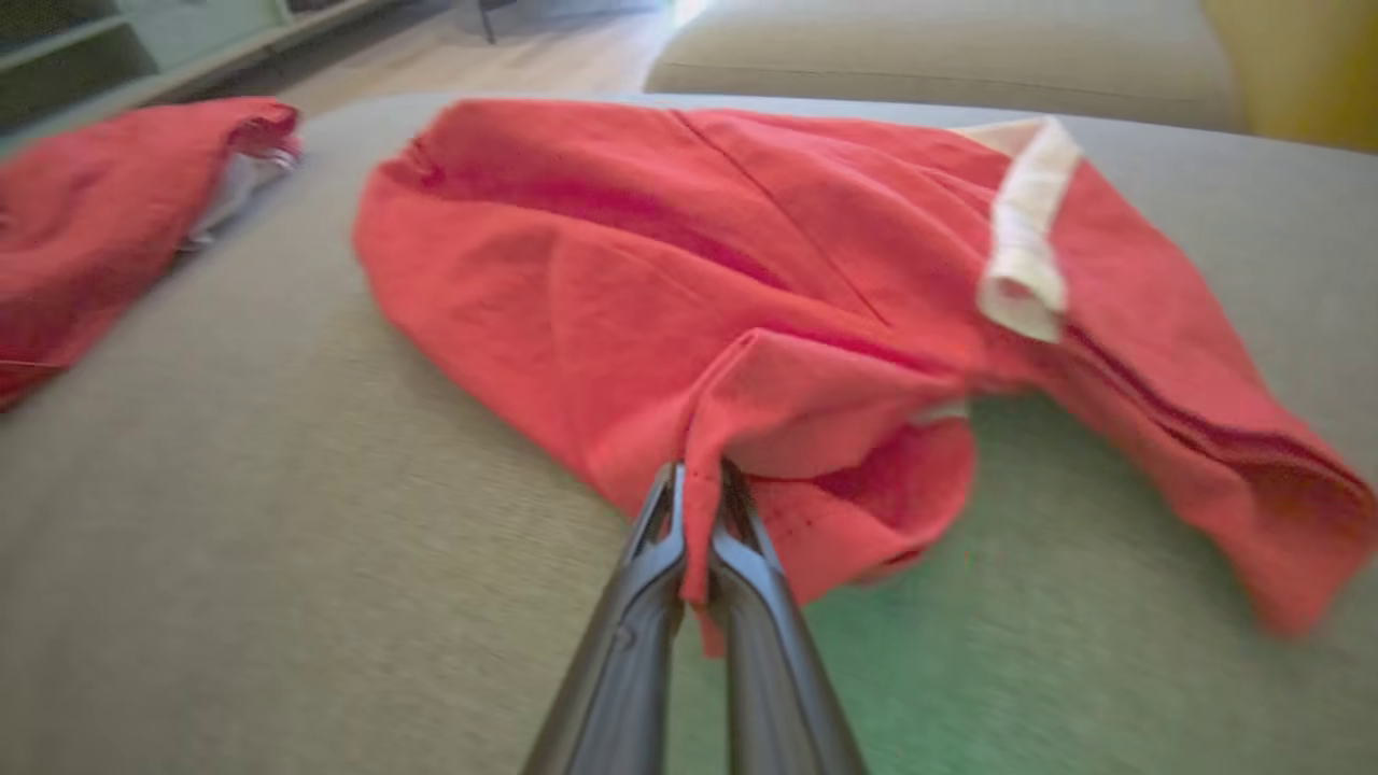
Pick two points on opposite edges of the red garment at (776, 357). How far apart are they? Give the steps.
True size ~ 25.0 cm
Edges: (411, 337), (1263, 384)
Size in the image = sqrt((1263 - 411)**2 + (384 - 337)**2) = 853 px
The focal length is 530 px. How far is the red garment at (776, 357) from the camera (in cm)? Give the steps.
Distance = focal length * true size / size in the image = 530 * 25.0 / 853 = 15.5 cm
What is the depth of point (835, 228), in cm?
15.7
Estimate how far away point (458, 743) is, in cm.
12.9
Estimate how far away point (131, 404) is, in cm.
21.6
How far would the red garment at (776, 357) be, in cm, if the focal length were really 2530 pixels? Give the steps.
Distance = focal length * true size / size in the image = 2530 * 25.0 / 853 = 74.2 cm
